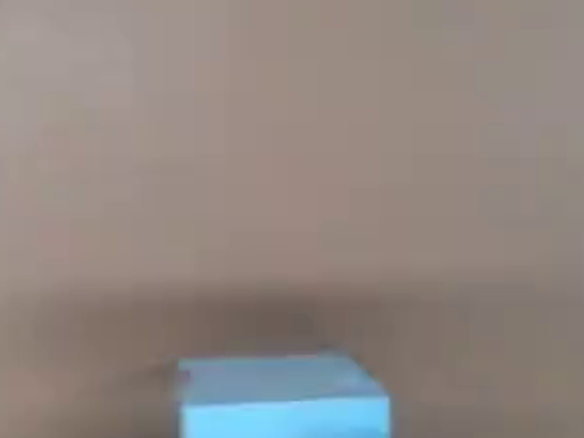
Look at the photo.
### Compute the depth of the point at (x=581, y=322) in camera coordinates. (Unit: m) Roughly is fine. Reply in plain English.
It's about 0.30m away.

### Any idea how far the point at (x=196, y=53) is from the point at (x=32, y=419) in m? Roughly is fine. Reply in plain English.
It's about 0.15m.

### how far between the point at (x=439, y=126) and the point at (x=268, y=53)
(Unit: m) Roughly is fine. Reply in plain English.
Roughly 0.07m in a straight line.

### From the camera, how far is the point at (x=32, y=419) in m? Roughly is fine. Reply in plain English.
Approximately 0.26m.

### Compute the depth of the point at (x=39, y=425) in camera coordinates. (Unit: m) Roughly is fine. Reply in plain English.
0.27m, roughly.

### What distance separates the point at (x=268, y=53) from the camera in m? Roughly is fine. Reply in plain English.
Around 0.28m.

### In this picture, how far from the camera is the point at (x=165, y=392) in m? Roughly is fine. Reply in plain English.
That's 0.27m.

### Range to the point at (x=439, y=126) in m? Roughly is fine. Reply in plain English.
About 0.29m from the camera.

